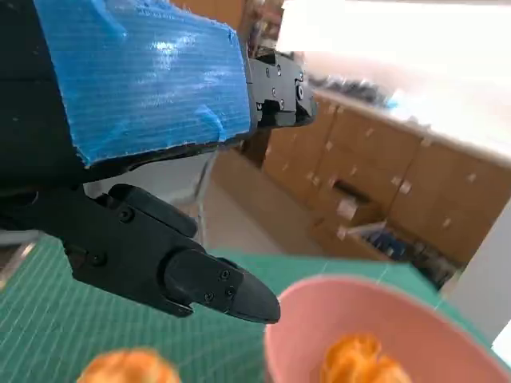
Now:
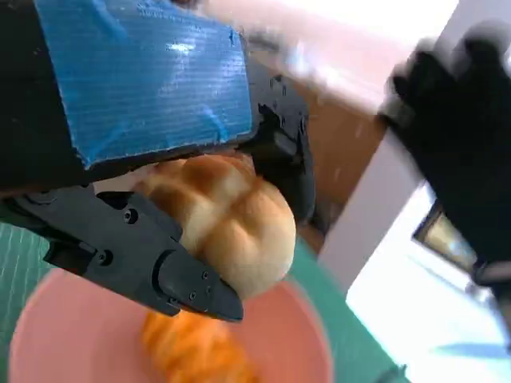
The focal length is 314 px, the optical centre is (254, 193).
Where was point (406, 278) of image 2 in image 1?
out of view
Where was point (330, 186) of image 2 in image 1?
[436, 233]
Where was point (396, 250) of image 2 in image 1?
out of view
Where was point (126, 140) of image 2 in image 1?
on the gripper
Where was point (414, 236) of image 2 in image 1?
out of view
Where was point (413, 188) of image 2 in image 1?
out of view
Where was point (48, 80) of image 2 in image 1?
on the gripper
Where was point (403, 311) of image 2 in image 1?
out of view
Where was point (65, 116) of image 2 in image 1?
on the gripper
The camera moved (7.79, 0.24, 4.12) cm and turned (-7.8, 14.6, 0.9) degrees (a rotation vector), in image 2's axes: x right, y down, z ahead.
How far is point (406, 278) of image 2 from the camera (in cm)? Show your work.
Match in image 1: out of view, so can't triangulate
Estimated depth ≈ 104.9 cm
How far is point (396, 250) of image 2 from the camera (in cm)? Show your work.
Match in image 1: out of view, so can't triangulate
Estimated depth ≈ 107.9 cm
